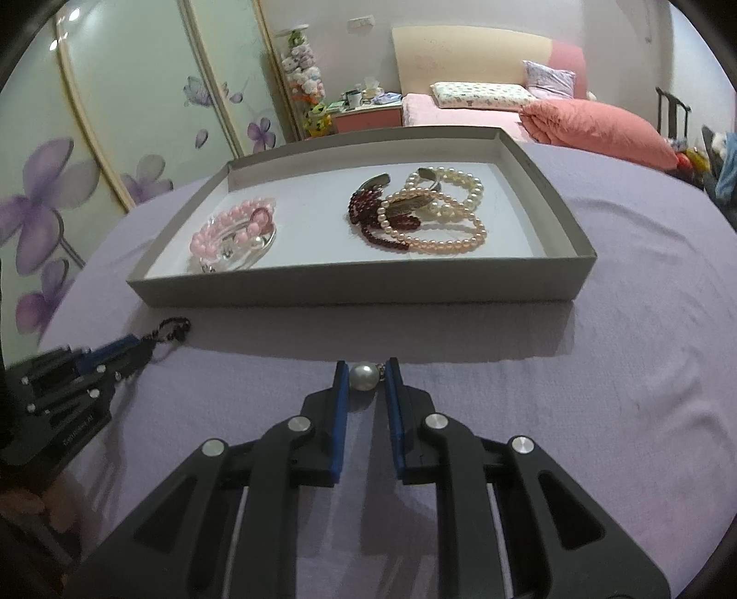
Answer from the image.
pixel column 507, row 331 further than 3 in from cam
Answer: yes
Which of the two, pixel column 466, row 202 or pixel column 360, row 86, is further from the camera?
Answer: pixel column 360, row 86
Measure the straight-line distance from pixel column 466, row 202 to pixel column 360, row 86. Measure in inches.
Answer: 81.2
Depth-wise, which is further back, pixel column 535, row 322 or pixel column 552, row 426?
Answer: pixel column 535, row 322
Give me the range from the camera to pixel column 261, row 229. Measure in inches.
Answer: 8.4
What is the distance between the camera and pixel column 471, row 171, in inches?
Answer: 9.2
